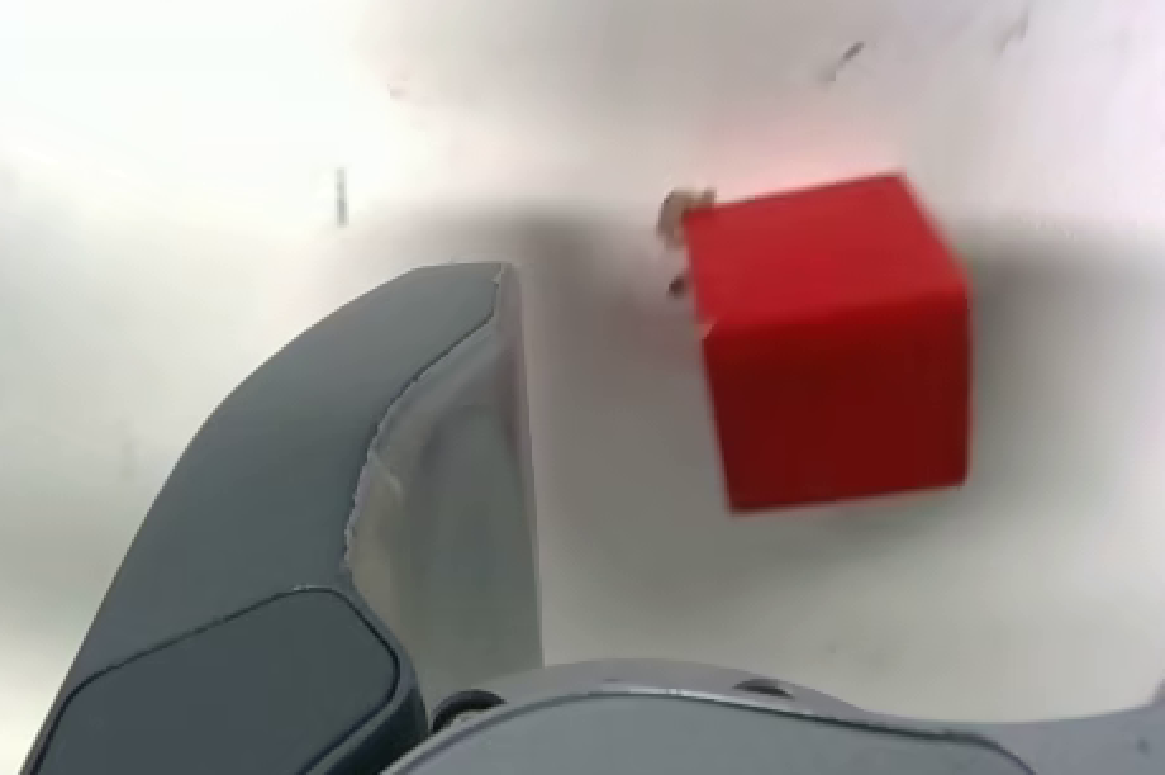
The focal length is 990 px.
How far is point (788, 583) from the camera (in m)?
0.235
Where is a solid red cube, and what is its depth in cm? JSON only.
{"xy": [829, 289], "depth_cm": 15.0}
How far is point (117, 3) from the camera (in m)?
0.165
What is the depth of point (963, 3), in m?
0.157
